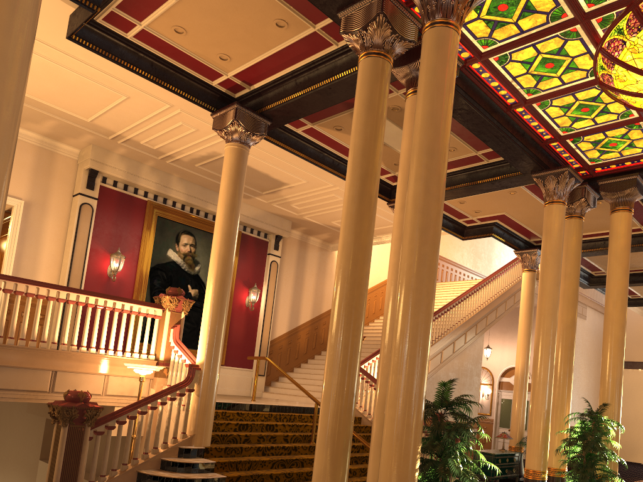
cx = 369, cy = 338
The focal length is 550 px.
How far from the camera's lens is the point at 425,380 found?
481 centimetres

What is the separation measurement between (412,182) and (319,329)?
38.3 feet

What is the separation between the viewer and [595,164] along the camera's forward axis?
945cm

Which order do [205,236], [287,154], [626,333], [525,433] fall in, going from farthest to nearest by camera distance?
[626,333], [525,433], [205,236], [287,154]

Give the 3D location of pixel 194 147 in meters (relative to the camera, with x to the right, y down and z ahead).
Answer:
(-3.34, -3.71, 10.59)

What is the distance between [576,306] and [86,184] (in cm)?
985

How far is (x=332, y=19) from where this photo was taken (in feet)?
19.5

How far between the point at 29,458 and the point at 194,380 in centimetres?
591

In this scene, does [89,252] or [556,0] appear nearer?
[556,0]

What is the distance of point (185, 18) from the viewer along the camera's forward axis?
21.8ft

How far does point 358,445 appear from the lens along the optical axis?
10058 millimetres

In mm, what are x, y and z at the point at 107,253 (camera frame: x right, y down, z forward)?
(-5448, -1795, 11527)

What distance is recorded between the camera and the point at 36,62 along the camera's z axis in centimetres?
811

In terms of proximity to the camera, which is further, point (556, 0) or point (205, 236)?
point (205, 236)

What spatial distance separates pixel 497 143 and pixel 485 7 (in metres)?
2.65

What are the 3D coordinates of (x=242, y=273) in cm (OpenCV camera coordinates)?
(-317, -168, 1409)

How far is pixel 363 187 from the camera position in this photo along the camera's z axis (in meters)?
5.47

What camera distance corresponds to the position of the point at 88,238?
36.5ft

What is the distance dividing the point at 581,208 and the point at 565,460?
445 centimetres

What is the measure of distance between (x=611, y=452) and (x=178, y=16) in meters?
8.36

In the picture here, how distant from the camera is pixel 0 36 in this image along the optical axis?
2387 millimetres

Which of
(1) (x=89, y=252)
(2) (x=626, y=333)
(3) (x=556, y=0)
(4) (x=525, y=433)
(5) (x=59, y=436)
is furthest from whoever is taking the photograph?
(2) (x=626, y=333)

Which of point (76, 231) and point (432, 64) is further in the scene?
point (76, 231)
